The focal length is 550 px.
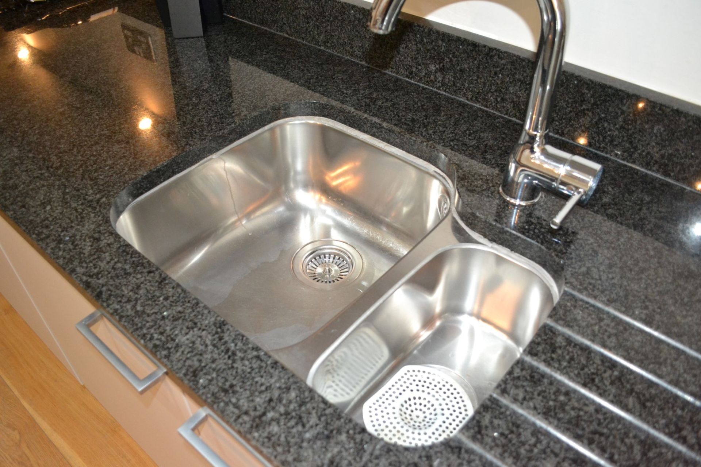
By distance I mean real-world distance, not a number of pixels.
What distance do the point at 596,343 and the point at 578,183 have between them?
0.21m

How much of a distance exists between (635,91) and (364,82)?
0.50 m

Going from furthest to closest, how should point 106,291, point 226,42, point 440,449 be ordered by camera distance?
point 226,42 → point 106,291 → point 440,449

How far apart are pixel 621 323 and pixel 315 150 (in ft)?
2.12

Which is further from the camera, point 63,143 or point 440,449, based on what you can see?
point 63,143

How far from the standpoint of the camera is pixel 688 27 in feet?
2.51

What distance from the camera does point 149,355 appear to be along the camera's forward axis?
2.19ft

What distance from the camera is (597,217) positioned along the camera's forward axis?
0.80 m

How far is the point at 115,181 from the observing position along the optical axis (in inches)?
33.8

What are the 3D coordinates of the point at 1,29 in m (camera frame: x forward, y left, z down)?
(1.28, 0.81, -0.48)

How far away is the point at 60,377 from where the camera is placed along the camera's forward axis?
1515mm

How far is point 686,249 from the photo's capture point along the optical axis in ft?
2.48

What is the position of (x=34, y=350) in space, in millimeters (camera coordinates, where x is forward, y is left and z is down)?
(1574, 909, 337)

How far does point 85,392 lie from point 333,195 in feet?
3.05

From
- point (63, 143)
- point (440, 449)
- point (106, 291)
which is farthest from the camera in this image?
point (63, 143)

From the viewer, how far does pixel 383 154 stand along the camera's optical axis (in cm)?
100

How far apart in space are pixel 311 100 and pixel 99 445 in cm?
101

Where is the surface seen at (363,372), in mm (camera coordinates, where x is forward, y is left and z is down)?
(794, -19, 202)

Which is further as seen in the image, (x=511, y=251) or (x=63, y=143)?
(x=63, y=143)

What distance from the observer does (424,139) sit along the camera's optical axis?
3.11ft

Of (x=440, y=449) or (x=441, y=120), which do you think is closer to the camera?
(x=440, y=449)

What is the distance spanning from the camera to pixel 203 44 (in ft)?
4.06

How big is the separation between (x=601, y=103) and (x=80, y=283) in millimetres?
809
